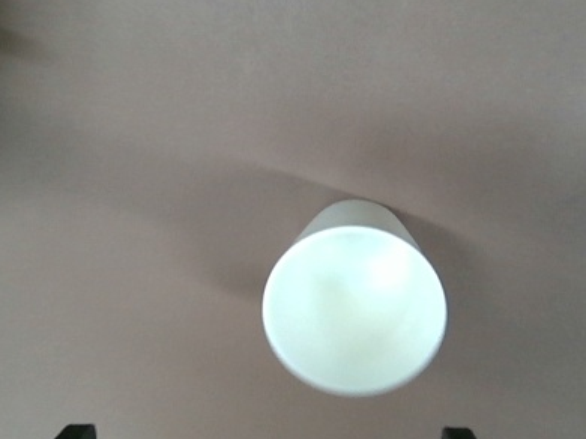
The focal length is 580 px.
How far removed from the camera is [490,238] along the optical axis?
1.023ft

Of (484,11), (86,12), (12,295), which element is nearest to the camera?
(484,11)

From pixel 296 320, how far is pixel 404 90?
0.421 ft

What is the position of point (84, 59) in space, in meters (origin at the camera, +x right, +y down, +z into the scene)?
(-0.109, -0.083, 0.309)

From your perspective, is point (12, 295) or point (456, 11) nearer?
point (456, 11)

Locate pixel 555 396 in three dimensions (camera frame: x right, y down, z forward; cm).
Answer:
(15.4, 10.4, 33.5)

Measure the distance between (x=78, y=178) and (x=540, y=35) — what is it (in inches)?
9.94

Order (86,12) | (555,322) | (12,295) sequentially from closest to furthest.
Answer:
(86,12), (555,322), (12,295)

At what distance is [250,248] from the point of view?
32.9cm

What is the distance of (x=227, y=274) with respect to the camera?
335 mm

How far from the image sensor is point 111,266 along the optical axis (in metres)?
0.342

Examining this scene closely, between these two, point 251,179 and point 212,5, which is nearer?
point 212,5

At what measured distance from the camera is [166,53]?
11.93 inches

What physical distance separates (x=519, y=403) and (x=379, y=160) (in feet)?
0.557

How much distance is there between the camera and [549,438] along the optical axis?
0.344 meters

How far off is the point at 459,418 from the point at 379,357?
0.124m

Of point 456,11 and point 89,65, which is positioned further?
point 89,65

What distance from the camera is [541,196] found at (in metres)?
0.302

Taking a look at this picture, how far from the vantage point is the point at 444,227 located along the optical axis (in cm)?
31.3

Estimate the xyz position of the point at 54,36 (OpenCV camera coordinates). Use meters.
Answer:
(-0.124, -0.095, 0.307)

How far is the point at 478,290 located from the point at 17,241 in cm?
26.8

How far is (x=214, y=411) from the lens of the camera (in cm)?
36.5

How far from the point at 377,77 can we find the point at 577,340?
186 mm
